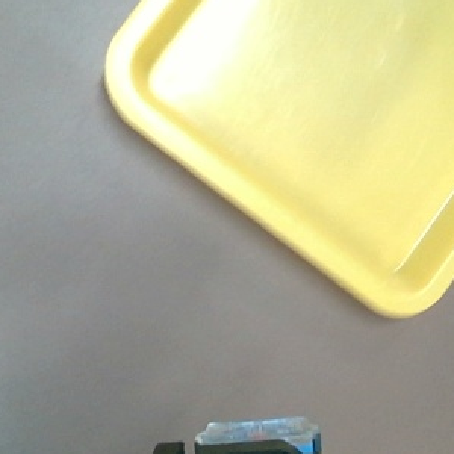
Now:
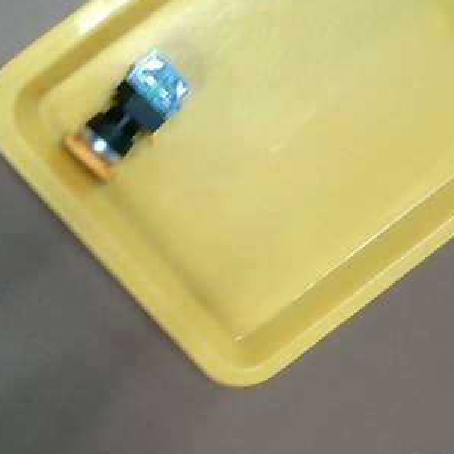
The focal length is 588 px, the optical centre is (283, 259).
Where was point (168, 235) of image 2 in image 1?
[299, 178]
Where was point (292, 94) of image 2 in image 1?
[379, 5]
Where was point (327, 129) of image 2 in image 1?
[421, 31]
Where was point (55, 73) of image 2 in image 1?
[159, 37]
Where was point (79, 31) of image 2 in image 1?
out of view
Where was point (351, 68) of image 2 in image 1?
out of view
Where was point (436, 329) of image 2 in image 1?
out of view
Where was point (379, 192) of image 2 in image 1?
out of view
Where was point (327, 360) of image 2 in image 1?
out of view
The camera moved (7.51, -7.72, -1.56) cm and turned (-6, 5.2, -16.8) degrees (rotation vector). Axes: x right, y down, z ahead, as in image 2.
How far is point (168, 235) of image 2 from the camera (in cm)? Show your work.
Match in image 1: (299, 178)
Lens distortion: small
Corrected for the turn = (299, 178) rotated by (6, -5.2, 16.8) degrees = (278, 115)
Parallax in y = 115 - 235 = -120 px
Pixels from centre = 115 - 259 = -144 px
Depth = (focal length * move down - pixels from centre * move ahead) / parallax = (588 * (-7.72) - (-144) * (-1.56)) / (-120) = (-4539.36 - 224.64) / (-120) = -4764 / (-120) = 39.7 cm
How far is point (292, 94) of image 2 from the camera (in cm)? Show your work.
Match in image 1: (379, 5)
Lens distortion: small
Corrected for the turn = (379, 5) rotated by (6, -5.2, 16.8) degrees = (409, -33)
Parallax in y = -33 - 94 = -127 px
Pixels from centre = -33 - 259 = -292 px
Depth = (focal length * move down - pixels from centre * move ahead) / parallax = (588 * (-7.72) - (-292) * (-1.56)) / (-127) = (-4539.36 - 455.52) / (-127) = -4994.88 / (-127) = 39.3 cm
